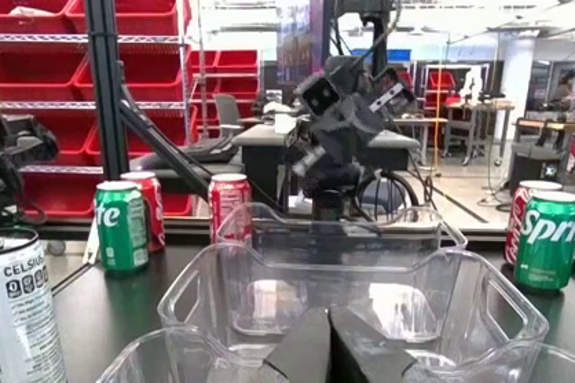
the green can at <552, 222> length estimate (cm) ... 12.9
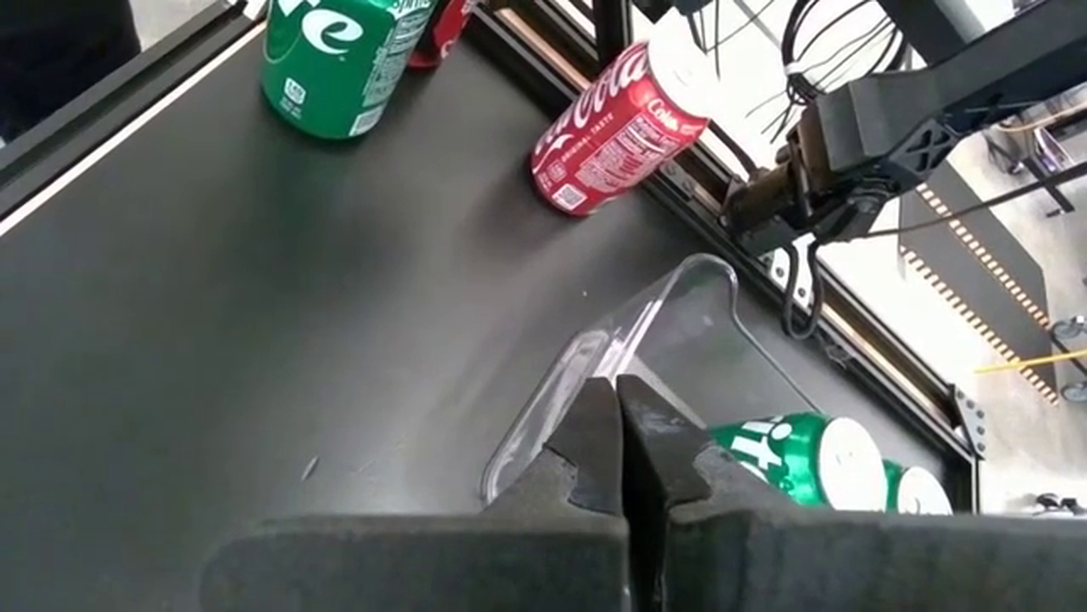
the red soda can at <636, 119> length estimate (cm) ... 12.9
